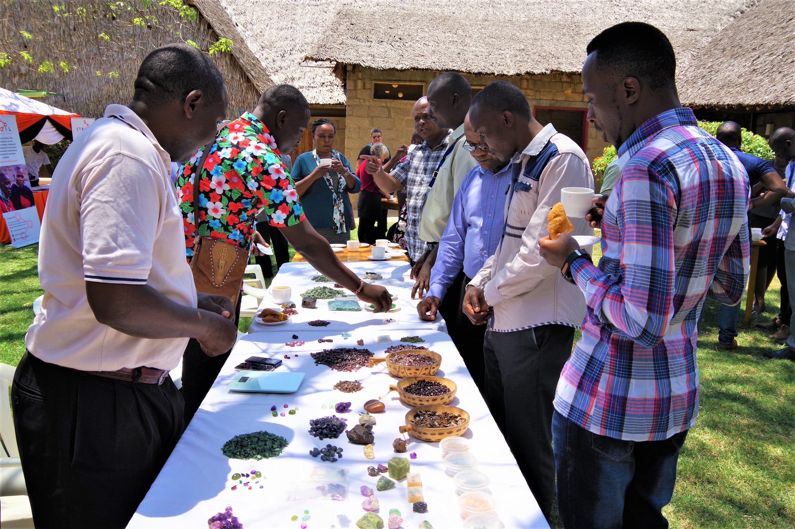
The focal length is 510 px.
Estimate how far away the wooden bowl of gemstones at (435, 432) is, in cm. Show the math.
Edge pixels: (400, 426), (467, 426)
Real size ≈ 22.2 cm
Size in pixels = 467 - 400 = 67 px
Distance from the camera = focal length · real size / size in pixels = 510 · 22.2 / 67 = 169.0 cm
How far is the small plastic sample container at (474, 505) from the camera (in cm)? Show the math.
Edge pixels: (458, 504), (495, 504)
Real size ≈ 9.4 cm
Size in pixels = 495 - 458 = 37 px
Distance from the camera = focal length · real size / size in pixels = 510 · 9.4 / 37 = 129.6 cm
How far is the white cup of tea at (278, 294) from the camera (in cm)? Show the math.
Edge pixels: (268, 292), (291, 292)
Real size ≈ 13.6 cm
Size in pixels = 291 - 268 = 23 px
Distance from the camera = focal length · real size / size in pixels = 510 · 13.6 / 23 = 301.6 cm
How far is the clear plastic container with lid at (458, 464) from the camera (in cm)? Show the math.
Edge pixels: (444, 461), (477, 461)
Real size ≈ 9.6 cm
Size in pixels = 477 - 444 = 33 px
Distance from the camera = focal length · real size / size in pixels = 510 · 9.6 / 33 = 148.4 cm
